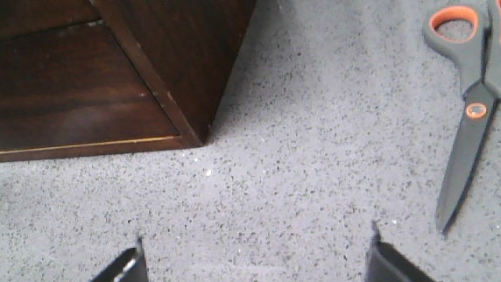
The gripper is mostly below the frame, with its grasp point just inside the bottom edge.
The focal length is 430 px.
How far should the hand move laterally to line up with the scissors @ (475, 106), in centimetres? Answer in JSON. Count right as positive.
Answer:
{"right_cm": 13.2}
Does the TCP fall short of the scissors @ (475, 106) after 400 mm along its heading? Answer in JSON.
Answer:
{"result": false}
